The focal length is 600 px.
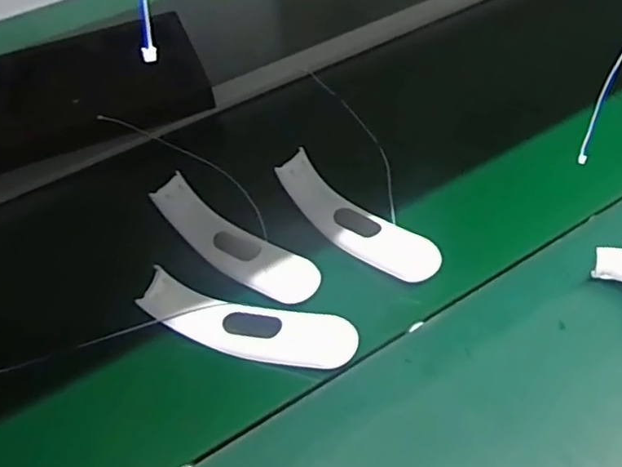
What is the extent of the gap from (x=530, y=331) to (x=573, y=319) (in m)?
0.043

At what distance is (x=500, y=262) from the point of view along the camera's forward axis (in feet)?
1.950

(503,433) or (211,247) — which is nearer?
(503,433)

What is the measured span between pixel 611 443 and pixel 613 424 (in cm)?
1.7

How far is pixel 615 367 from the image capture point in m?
0.516

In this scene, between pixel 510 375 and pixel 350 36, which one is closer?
pixel 510 375

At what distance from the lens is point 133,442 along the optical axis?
23.32 inches

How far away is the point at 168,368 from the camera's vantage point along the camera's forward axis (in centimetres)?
60.1

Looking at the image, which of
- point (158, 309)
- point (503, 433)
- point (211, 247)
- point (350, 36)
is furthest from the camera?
point (350, 36)

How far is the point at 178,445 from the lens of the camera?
0.604m

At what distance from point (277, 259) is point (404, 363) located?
0.538 feet

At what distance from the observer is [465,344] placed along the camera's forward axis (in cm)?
54.6

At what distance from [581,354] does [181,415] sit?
389 mm

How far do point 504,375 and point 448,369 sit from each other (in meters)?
0.049

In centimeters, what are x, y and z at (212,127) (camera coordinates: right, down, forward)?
(-12.7, -13.7, 78.5)

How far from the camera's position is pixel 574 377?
516mm

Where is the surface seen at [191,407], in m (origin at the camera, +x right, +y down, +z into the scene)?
(-0.119, 0.174, 0.607)

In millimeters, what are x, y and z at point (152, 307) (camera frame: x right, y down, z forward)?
(-144, 68, 557)

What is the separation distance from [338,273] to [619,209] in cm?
31.5

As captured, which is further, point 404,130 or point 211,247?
point 404,130

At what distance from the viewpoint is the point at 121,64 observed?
0.817 metres

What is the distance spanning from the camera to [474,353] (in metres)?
0.540

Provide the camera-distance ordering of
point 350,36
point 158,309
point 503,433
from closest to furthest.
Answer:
point 503,433 < point 158,309 < point 350,36
